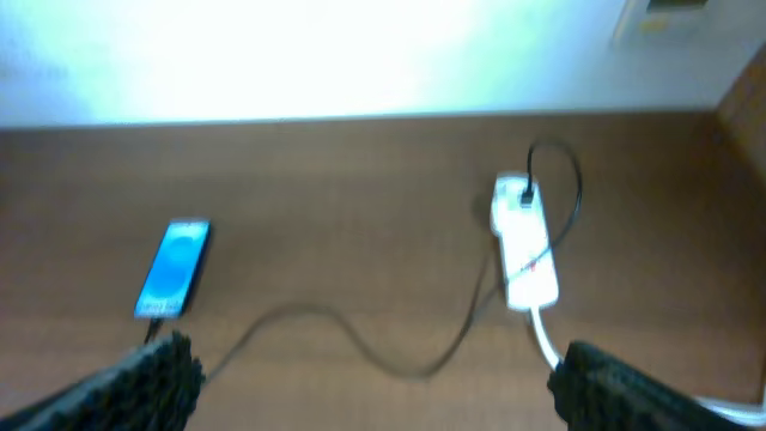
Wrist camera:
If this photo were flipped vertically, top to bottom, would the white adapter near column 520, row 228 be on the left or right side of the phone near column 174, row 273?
right
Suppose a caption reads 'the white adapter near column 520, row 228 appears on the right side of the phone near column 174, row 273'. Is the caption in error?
no
